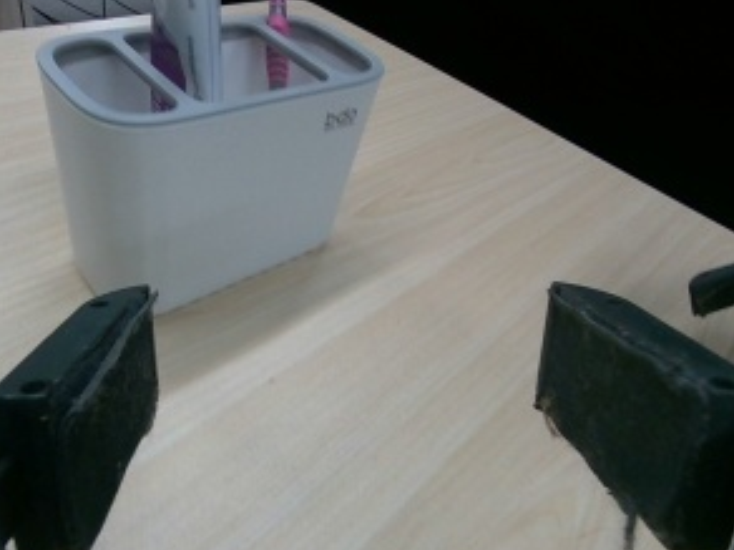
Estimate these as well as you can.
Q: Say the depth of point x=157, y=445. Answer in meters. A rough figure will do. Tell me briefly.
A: The z-distance from the camera to point x=157, y=445 is 0.22 meters.
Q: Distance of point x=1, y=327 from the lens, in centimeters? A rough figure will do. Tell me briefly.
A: Relative to the camera, point x=1, y=327 sits at a depth of 23 centimeters.
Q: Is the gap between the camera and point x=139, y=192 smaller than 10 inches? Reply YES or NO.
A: YES
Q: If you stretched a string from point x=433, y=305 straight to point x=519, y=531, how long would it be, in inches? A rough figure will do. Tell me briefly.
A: The direct distance between point x=433, y=305 and point x=519, y=531 works out to 5 inches.
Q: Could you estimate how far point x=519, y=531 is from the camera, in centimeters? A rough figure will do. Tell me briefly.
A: Point x=519, y=531 lies at roughly 24 centimeters from the camera.
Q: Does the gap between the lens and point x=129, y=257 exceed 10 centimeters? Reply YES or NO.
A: YES
